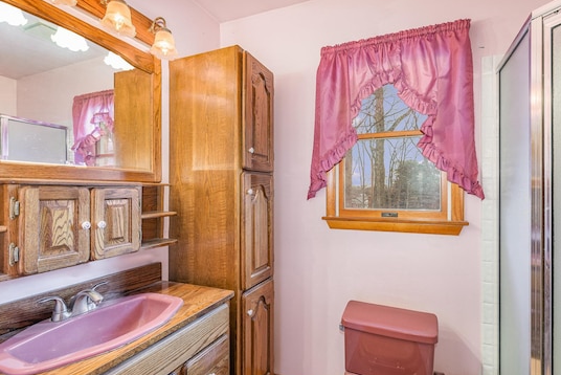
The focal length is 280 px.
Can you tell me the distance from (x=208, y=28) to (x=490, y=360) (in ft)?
9.08

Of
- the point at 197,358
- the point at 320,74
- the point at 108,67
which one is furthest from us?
the point at 320,74

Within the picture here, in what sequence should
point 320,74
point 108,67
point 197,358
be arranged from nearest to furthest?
1. point 197,358
2. point 108,67
3. point 320,74

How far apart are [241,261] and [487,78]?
1.69 metres

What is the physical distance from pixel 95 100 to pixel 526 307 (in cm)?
208

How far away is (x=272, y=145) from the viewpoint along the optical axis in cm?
185

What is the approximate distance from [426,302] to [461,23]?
1581 mm

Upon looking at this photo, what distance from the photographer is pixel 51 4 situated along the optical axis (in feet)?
3.99

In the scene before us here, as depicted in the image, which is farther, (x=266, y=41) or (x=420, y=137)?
(x=266, y=41)

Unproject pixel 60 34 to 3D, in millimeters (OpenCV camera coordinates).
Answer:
(-930, -654, 1263)

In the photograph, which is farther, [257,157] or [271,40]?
[271,40]

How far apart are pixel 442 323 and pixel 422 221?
0.60 m

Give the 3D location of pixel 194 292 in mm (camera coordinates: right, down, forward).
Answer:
(-436, 541, 1464)

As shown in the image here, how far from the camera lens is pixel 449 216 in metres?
1.51

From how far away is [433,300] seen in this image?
155 centimetres

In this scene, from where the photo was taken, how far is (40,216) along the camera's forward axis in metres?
1.04

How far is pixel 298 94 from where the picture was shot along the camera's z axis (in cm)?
192

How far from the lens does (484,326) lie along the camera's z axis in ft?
4.73

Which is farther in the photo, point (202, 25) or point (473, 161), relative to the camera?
point (202, 25)

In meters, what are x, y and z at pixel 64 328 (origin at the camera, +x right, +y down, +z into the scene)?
(-0.83, 0.55, 1.15)

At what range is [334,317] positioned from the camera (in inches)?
71.5

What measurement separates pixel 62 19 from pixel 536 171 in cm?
199

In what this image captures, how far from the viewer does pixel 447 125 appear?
1490 mm
